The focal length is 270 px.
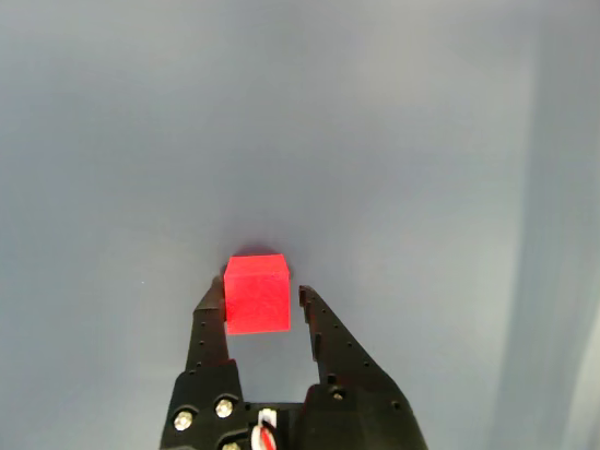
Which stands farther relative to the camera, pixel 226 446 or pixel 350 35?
pixel 350 35

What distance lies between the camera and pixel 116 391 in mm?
142

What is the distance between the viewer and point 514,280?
17.8 cm

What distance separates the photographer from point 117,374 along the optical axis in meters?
0.141

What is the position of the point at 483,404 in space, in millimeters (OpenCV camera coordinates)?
(120, 118, 184)

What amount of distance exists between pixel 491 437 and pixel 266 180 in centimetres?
22.8

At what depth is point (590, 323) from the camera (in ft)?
0.621

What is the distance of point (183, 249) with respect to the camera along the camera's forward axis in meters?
0.145

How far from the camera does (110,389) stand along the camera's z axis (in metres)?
0.141

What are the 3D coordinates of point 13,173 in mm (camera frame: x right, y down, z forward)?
(-150, -27, 129)

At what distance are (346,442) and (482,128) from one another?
0.172 metres

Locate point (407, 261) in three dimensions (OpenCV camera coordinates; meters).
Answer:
(0.064, 0.022, 0.166)

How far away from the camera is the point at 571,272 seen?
18.3 cm

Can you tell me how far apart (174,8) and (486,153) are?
187 millimetres

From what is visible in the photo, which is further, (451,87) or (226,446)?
(451,87)

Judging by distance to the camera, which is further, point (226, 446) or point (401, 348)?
point (401, 348)

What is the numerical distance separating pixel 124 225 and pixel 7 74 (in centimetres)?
9.4

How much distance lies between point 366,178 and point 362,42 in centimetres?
7.2

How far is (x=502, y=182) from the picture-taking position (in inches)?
6.65

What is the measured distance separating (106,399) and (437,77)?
10.12 inches

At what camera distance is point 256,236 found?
152 mm
